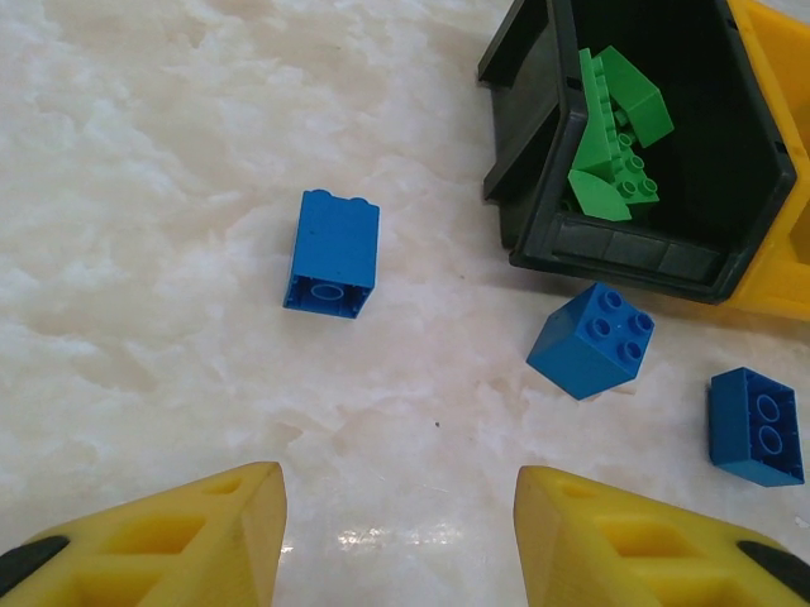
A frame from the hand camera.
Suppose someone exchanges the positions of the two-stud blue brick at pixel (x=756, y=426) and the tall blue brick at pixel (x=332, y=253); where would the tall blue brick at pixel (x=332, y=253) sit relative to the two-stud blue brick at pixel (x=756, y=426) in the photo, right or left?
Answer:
right
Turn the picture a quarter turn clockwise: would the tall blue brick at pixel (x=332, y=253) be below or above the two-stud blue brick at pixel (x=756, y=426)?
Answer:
above
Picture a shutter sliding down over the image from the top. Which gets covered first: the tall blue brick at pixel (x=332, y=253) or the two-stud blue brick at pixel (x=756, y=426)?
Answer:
the tall blue brick
